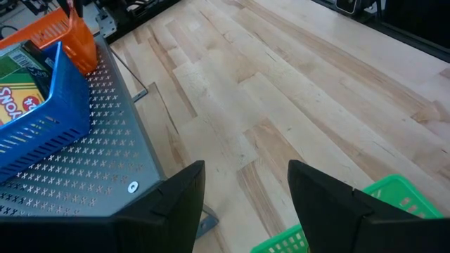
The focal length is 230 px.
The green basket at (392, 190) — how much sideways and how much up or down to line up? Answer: I'd say 13.8 cm right and 6.5 cm down.
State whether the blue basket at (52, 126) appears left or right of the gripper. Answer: I'm going with left.
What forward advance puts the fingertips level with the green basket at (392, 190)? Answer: Roughly 7.6 cm.
